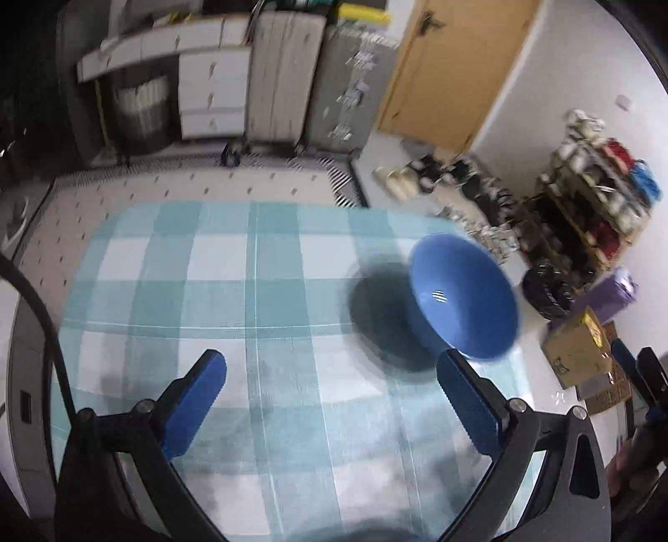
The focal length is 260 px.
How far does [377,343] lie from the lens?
291 millimetres

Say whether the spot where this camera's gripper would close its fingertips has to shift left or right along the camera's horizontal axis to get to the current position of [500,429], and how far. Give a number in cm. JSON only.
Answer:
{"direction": "right", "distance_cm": 5.4}

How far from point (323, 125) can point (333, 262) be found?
1.098 m

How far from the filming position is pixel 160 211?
32.3cm

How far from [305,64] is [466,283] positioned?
1.133m

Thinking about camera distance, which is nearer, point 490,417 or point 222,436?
point 490,417

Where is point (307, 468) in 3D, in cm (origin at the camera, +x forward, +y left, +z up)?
(19.9, 2.4, -18.7)

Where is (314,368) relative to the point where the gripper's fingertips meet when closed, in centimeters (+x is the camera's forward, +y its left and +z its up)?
(12.9, 1.8, -6.2)

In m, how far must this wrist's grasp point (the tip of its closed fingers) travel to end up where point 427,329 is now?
0.149

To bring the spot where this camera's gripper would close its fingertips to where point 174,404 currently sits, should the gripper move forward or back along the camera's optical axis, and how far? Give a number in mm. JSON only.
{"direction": "back", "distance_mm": 64}

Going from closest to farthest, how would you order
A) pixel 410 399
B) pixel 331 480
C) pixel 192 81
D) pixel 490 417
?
pixel 490 417
pixel 331 480
pixel 410 399
pixel 192 81

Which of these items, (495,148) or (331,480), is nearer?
(331,480)

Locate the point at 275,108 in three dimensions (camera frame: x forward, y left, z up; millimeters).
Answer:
(1024, 271, 818)

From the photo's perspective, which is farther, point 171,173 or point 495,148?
point 495,148

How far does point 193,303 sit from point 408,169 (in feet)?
4.684

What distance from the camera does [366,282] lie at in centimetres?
33.6

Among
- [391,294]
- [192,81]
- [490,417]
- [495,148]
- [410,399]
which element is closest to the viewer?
[490,417]

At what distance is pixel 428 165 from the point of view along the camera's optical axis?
52.86 inches

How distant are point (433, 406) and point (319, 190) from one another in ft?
3.387

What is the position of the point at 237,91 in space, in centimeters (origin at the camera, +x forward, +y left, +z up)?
(91.2, 44.3, 87.0)

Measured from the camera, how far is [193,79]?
787 millimetres

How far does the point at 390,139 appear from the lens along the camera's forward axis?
168.7 centimetres

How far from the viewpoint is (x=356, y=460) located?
0.695ft

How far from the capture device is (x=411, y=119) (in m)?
1.628

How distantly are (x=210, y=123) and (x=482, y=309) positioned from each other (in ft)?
4.480

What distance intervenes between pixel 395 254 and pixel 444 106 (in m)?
1.881

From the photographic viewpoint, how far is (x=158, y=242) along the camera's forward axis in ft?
0.964
